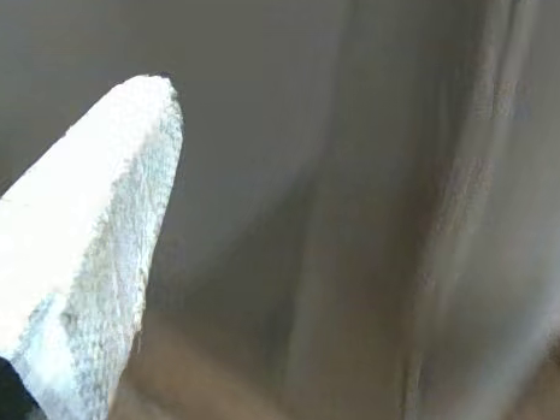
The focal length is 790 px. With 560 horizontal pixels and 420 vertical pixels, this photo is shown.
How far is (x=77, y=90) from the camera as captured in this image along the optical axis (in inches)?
11.64

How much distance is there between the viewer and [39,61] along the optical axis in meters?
0.30

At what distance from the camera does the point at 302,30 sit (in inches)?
12.24

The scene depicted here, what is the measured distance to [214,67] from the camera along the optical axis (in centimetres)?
30.1
